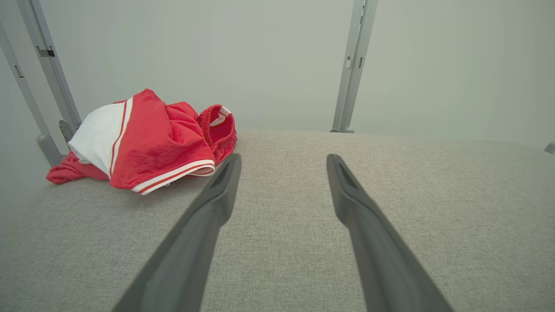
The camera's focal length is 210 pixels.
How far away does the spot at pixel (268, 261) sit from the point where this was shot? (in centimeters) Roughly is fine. 21 cm.
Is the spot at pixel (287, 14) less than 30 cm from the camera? Nope.
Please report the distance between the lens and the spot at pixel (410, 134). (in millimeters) 849 mm.
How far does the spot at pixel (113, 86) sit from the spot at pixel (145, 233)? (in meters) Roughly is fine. 0.72 m.
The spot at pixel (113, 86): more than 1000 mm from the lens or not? Nope.
